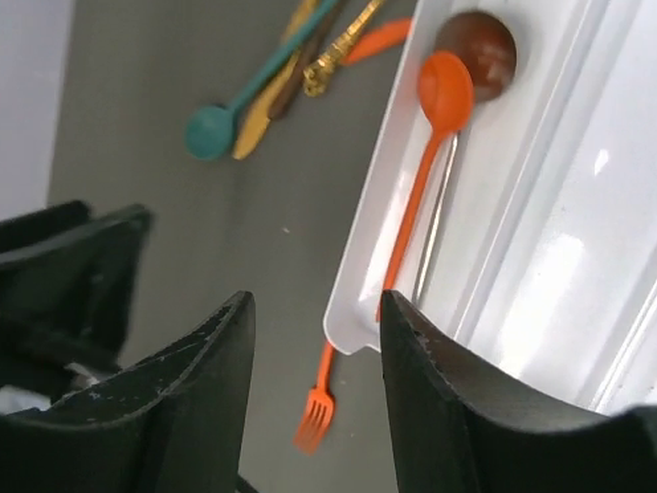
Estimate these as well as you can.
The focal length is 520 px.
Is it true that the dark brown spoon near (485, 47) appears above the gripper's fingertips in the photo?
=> Yes.
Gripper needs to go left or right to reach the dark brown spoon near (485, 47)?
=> Right.
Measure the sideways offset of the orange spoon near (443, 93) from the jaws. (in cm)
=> Right 6.6 centimetres.
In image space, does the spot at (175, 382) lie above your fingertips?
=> No.
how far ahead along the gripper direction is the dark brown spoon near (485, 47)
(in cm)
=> 16.2 centimetres.
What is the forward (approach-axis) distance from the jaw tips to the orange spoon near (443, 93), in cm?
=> 15.6 centimetres.
